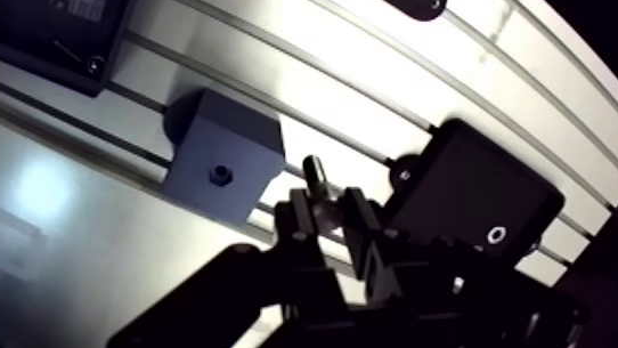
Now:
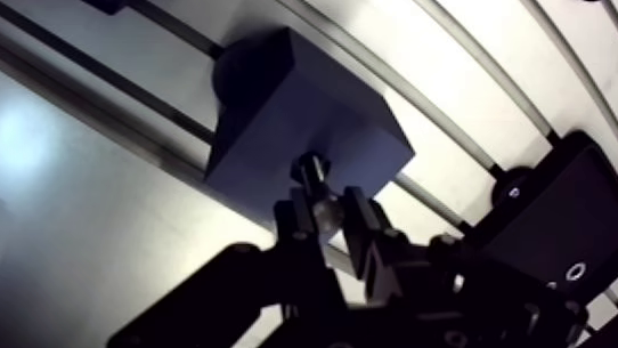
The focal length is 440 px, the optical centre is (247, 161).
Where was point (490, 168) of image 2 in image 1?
[384, 161]
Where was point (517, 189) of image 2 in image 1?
[407, 172]
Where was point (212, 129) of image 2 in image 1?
[170, 160]
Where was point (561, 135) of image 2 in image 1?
[437, 125]
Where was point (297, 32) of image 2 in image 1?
[211, 89]
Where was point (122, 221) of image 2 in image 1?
[123, 232]
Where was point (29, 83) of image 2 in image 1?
[48, 144]
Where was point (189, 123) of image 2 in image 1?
[155, 158]
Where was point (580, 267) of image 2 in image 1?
[500, 230]
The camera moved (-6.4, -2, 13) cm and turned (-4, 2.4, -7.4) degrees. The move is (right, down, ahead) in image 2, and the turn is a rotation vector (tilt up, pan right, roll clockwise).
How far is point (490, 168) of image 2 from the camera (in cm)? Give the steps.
Match in image 1: (384, 161)
Lens distortion: too large to triangulate
Depth ≈ 29.3 cm
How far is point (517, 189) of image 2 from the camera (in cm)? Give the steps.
Match in image 1: (407, 172)
Lens distortion: too large to triangulate
Depth ≈ 27.8 cm
